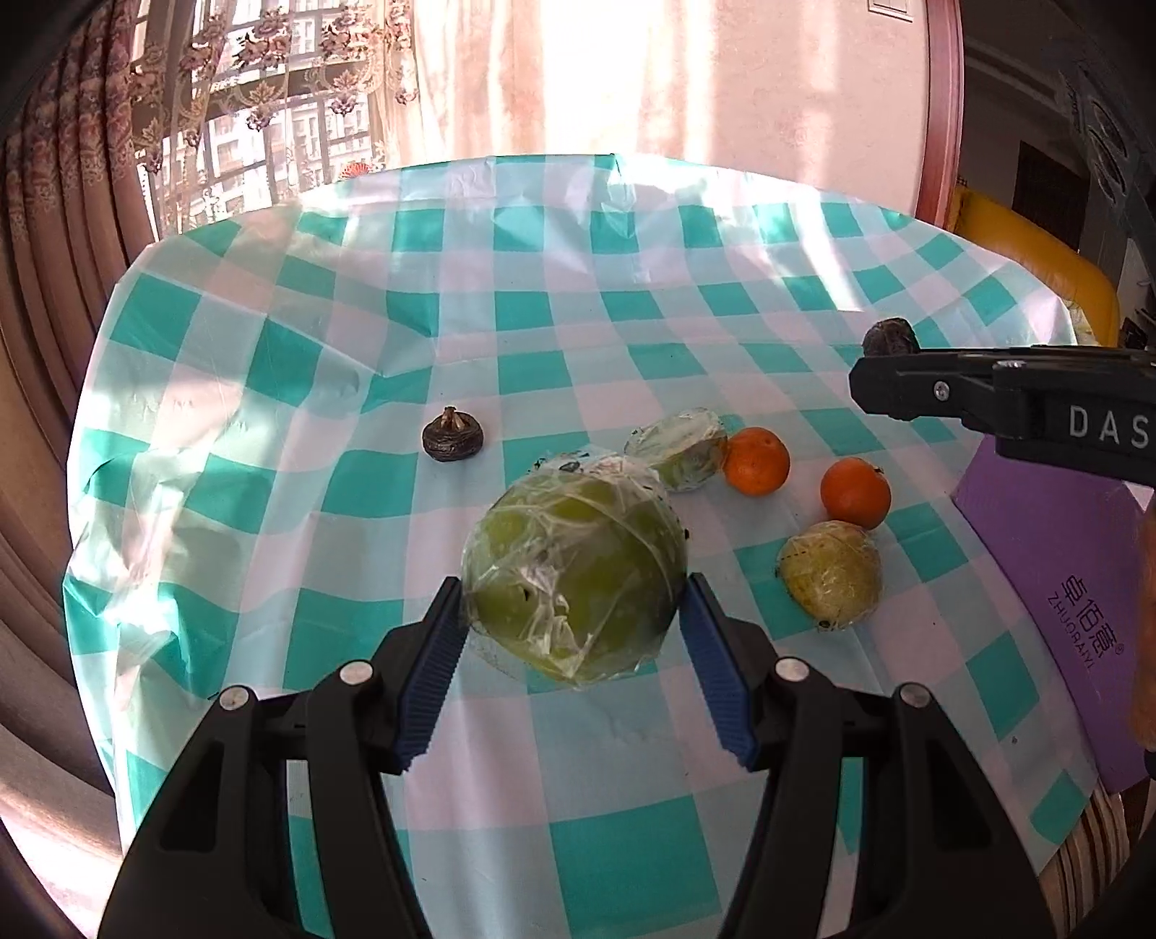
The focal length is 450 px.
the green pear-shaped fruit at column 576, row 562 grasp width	5 centimeters
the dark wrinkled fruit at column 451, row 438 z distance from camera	26 centimeters
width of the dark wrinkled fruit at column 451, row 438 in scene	4 centimeters
